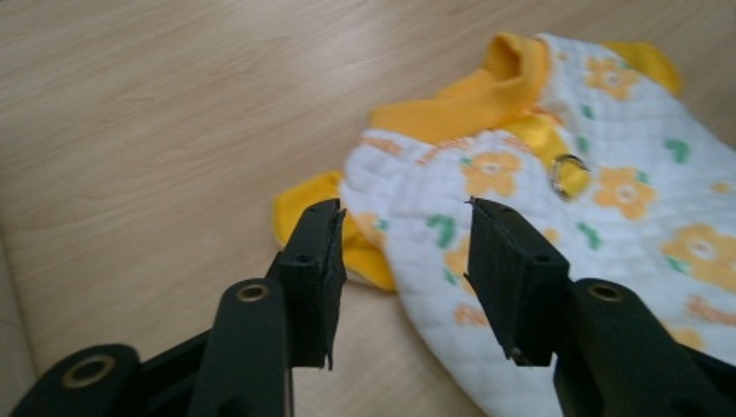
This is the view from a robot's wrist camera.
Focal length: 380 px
Is it the case that point <559, 190> lies farther from the camera than point <613, 59>?
(A) No (B) Yes
Answer:
A
Is it the case that point <157, 86> lies farther from the camera than point <335, 372>?
(A) Yes (B) No
Answer:
A
i need the depth for point <92, 256>
(A) 29.4 cm (B) 17.8 cm (C) 48.6 cm
Answer:
B
What's the spatial distance between point <559, 190> and point <335, 372>?
(A) 27.6 cm (B) 6.0 cm (C) 12.9 cm (D) 59.4 cm
Answer:
C
Tell me the distance from the viewpoint to point <693, 223>.
(A) 17.1 cm (B) 141.8 cm (C) 34.6 cm (D) 70.0 cm
Answer:
A
Checking: how far is point <693, 223> from point <613, 59>?
(A) 10.3 cm (B) 21.3 cm
Answer:
A
